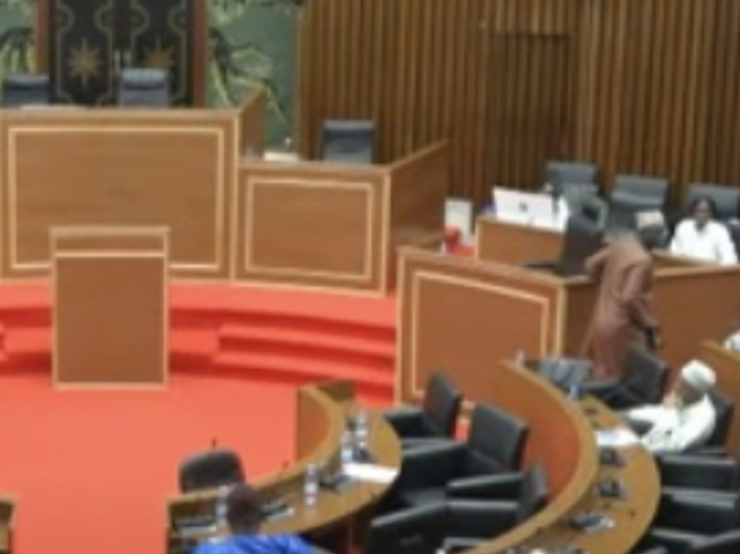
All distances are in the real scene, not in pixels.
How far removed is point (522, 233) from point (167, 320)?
2618mm

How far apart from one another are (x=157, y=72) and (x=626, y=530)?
784 cm

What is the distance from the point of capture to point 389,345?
13.0 metres

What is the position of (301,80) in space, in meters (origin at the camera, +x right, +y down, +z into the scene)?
(-0.58, -1.68, 16.77)

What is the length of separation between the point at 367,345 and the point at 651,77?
414 centimetres

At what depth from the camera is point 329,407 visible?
32.5ft

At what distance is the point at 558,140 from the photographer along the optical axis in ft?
53.9

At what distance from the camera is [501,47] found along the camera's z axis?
16.4 metres

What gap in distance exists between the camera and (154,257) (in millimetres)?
12270

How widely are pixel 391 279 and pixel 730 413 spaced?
410cm

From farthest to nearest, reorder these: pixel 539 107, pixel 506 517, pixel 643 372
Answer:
pixel 539 107
pixel 643 372
pixel 506 517

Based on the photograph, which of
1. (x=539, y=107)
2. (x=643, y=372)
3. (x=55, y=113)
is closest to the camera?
(x=643, y=372)

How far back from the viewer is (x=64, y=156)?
1367 cm

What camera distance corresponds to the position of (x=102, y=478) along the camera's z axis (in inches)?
418

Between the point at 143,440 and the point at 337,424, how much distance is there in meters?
2.09

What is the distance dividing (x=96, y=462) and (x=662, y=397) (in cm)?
309

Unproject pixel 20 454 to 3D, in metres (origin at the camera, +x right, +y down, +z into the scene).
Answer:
(-1.99, 1.02, 11.01)

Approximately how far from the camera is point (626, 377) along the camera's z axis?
10982 mm

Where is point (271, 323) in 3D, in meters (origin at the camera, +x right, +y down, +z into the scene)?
(-0.66, 0.31, 13.25)

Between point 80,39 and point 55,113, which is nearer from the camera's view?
point 55,113

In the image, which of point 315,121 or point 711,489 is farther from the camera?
point 315,121

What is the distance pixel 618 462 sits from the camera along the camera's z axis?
30.2 feet

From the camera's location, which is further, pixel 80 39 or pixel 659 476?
pixel 80 39
